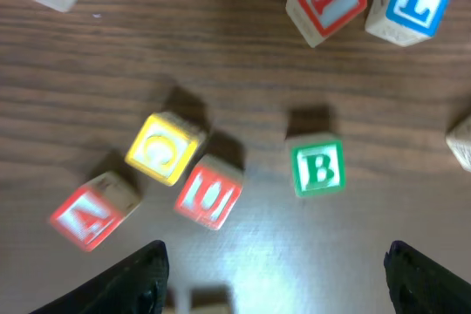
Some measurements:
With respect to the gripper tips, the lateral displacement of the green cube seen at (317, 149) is 2.4cm right.
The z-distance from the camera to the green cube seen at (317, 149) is 16.0cm.
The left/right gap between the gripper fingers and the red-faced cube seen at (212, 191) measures 3.5cm left.
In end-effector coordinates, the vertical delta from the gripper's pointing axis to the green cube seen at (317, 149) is 0.6cm up.
